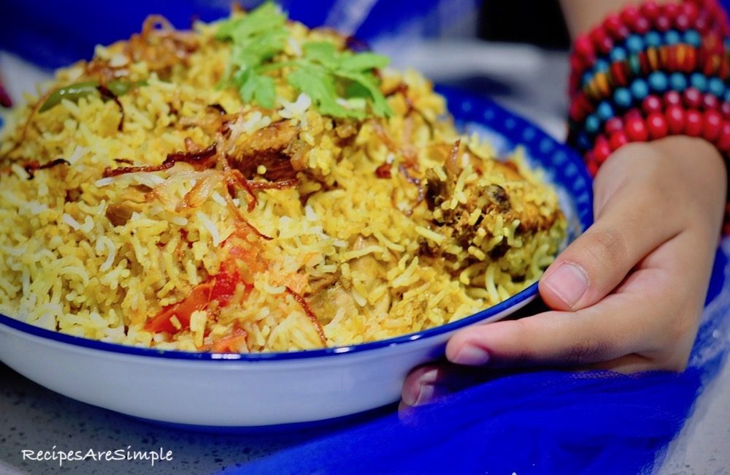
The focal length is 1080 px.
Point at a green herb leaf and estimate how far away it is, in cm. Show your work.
Pixel: (320, 90)
Edge pixels: (296, 69), (358, 118)
Apparent size = √((358 - 296)² + (118 - 69)²) = 79 px
Actual size ≈ 3.0 cm
Depth = focal length · actual size / apparent size = 1080 · 3.0 / 79 = 41.0 cm
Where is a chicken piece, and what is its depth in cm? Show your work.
Pixel: (489, 209)
Edge pixels: (432, 215), (556, 207)
Apparent size = √((556 - 432)² + (215 - 207)²) = 124 px
Actual size ≈ 4.4 cm
Depth = focal length · actual size / apparent size = 1080 · 4.4 / 124 = 38.3 cm
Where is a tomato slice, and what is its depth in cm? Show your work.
Pixel: (182, 310)
Edge pixels: (150, 331), (214, 283)
Apparent size = √((214 - 150)² + (331 - 283)²) = 80 px
Actual size ≈ 2.6 cm
Depth = focal length · actual size / apparent size = 1080 · 2.6 / 80 = 35.1 cm
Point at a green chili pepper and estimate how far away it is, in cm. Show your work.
Pixel: (87, 90)
Edge pixels: (38, 109), (146, 81)
Apparent size = √((146 - 38)² + (109 - 81)²) = 112 px
Actual size ≈ 4.3 cm
Depth = focal length · actual size / apparent size = 1080 · 4.3 / 112 = 41.5 cm
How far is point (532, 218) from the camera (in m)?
0.393
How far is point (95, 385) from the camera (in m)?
0.337
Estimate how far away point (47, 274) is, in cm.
35.4
